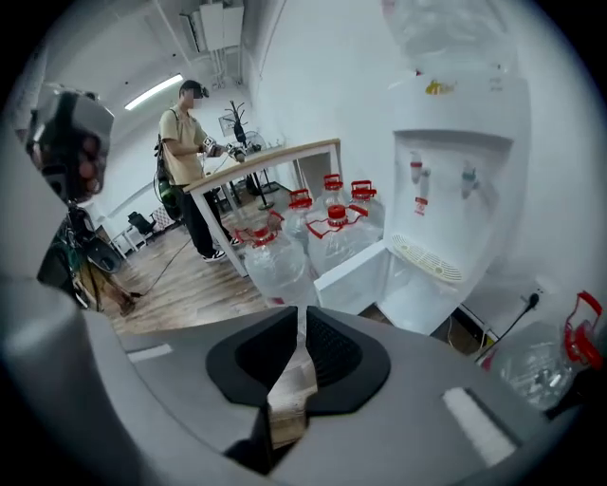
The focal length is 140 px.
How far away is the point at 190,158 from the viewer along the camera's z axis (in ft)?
2.947

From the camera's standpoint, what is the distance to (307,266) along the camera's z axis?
585mm

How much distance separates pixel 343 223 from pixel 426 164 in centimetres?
31.1

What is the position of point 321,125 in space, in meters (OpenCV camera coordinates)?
(0.135, -0.858, 0.910)

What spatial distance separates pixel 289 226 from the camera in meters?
0.643

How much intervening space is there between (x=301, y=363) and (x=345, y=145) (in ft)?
3.970

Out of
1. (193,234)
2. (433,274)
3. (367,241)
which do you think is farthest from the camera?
(193,234)

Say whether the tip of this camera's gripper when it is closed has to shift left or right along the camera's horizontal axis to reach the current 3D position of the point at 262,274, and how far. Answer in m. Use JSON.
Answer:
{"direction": "left", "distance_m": 0.148}

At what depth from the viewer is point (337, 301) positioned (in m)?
0.452

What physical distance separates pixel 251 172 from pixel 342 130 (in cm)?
61.7

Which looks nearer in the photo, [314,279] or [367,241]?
[367,241]

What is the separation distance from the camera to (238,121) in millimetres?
1690

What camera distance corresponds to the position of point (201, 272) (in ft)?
4.147

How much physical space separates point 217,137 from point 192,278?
12.801 feet

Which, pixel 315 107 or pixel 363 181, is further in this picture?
pixel 315 107

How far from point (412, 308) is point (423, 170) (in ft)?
1.516

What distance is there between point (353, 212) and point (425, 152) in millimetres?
333

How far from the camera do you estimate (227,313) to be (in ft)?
2.712

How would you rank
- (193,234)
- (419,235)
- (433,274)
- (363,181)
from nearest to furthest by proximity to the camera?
(433,274)
(419,235)
(363,181)
(193,234)

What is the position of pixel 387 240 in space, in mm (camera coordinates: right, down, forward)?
(271, 3, 427)

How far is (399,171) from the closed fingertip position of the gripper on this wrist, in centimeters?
37.7

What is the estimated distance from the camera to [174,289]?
3.679 ft

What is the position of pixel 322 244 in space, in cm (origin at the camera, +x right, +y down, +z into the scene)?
(6.7, 1.7, 50.7)

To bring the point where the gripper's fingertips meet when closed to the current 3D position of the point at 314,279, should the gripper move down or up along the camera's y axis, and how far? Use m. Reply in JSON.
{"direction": "down", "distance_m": 0.126}

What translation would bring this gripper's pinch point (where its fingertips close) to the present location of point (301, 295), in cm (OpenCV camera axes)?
(-0.6, 19.3, 49.7)

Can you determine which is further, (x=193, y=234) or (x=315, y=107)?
(x=193, y=234)

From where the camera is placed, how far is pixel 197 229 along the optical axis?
3.877 feet
